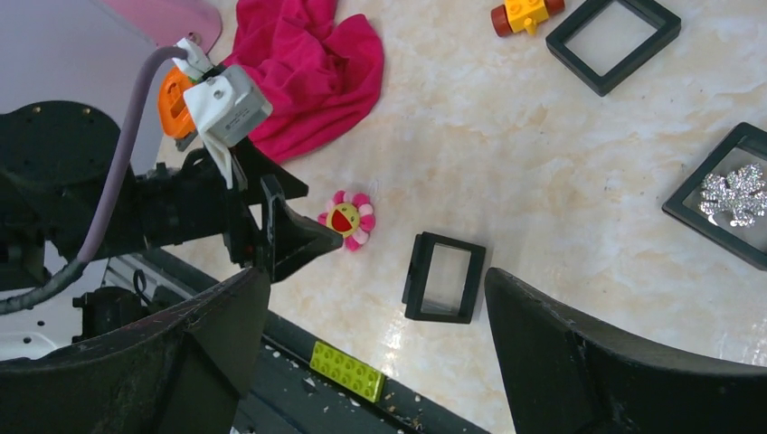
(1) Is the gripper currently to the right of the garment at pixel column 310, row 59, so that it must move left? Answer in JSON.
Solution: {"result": true}
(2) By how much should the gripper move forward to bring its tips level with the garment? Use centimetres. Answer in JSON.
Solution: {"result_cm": 34.7}
